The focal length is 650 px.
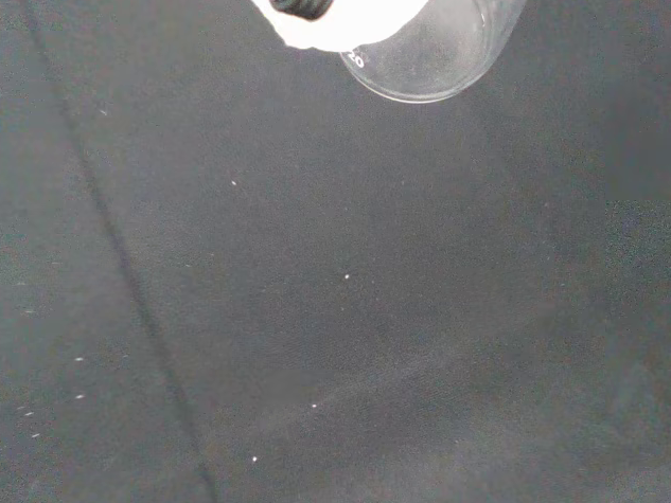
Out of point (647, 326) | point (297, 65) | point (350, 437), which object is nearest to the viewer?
point (350, 437)

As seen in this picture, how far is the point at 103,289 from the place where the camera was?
0.34 m

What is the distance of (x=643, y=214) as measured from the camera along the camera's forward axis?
0.39 metres

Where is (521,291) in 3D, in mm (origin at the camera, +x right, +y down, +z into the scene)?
(104, 23, 364)

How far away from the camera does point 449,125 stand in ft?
1.30

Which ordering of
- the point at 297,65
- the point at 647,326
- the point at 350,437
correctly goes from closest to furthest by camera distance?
the point at 350,437
the point at 647,326
the point at 297,65

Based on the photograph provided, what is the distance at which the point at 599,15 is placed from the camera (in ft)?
1.43

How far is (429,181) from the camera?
382 mm

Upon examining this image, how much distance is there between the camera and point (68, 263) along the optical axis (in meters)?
0.34

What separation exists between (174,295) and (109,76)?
142mm

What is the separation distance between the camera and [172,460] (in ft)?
1.04

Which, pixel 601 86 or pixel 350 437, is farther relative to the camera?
pixel 601 86

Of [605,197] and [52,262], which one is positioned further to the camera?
[605,197]

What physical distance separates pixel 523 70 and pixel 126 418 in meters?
0.31

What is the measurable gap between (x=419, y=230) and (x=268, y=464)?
0.15 meters

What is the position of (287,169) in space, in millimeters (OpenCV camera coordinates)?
(-28, -48, 376)

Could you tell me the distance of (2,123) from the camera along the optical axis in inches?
14.52

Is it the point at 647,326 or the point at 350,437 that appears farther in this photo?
the point at 647,326

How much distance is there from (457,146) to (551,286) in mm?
100

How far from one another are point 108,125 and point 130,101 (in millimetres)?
20

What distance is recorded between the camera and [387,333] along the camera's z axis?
1.141 ft

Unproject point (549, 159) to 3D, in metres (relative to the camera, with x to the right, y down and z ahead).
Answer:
(0.130, -0.056, 0.395)

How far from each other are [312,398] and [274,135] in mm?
156
